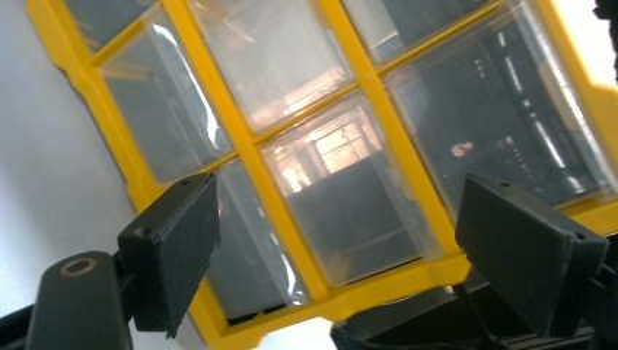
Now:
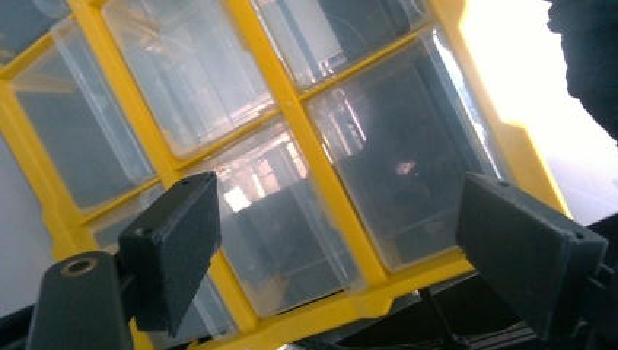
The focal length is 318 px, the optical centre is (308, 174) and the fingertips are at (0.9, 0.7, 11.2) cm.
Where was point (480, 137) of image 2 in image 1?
[568, 101]
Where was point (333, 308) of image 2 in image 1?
[409, 275]
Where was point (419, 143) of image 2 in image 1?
[500, 111]
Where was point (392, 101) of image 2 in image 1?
[475, 69]
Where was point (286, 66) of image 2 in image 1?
[363, 40]
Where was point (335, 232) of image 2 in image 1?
[412, 202]
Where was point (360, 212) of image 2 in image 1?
[437, 182]
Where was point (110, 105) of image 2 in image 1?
[192, 84]
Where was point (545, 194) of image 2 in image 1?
out of view
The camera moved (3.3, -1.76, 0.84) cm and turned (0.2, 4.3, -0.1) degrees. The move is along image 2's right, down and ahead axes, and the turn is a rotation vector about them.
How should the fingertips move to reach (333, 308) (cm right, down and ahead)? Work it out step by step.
In image 1: (409, 275)
Lens distortion: small
With the camera's turn undone = (409, 275) rotated by (-0.2, -4.3, 0.1) degrees = (383, 274)
Disparity in x = 383 - 333 = 50 px
Pixels from centre = 383 - 308 = 75 px
Depth = (focal length × move right - pixels from centre × move ahead) / disparity = (318 × 3.3 - 75 × 0.84) / 50 = (1049.4 - 63) / 50 = 986.4 / 50 = 19.7 cm
Right of the camera = (x - centre x) × depth / focal length = (333 - 308) × 19.7 / 318 = 1.5 cm
Down from the camera = (y - centre y) × depth / focal length = (308 - 174) × 19.7 / 318 = 8.3 cm
From the fingertips = (right, down, depth) - fingertips = (1.5, 8.3, 19.7) - (0.9, 0.7, 11.2) = (0.6, 7.6, 8.5) cm
Is that point where the fingertips would close? no
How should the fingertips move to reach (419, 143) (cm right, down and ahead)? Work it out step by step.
In image 1: (500, 111)
Lens distortion: small
With the camera's turn undone = (500, 111) rotated by (-0.2, -4.3, 0.1) degrees = (469, 115)
Disparity in x = 469 - 419 = 50 px
Pixels from centre = 469 - 308 = 161 px
Depth = (focal length × move right - pixels from centre × move ahead) / disparity = (318 × 3.3 - 161 × 0.84) / 50 = (1049.4 - 135.24) / 50 = 914.16 / 50 = 18.3 cm
Right of the camera = (x - centre x) × depth / focal length = (419 - 308) × 18.3 / 318 = 6.4 cm
Down from the camera = (y - centre y) × depth / focal length = (143 - 174) × 18.3 / 318 = -1.8 cm
From the fingertips = (right, down, depth) - fingertips = (6.4, -1.8, 18.3) - (0.9, 0.7, 11.2) = (5.5, -2.5, 7.1) cm
Is that point where the fingertips would close? no
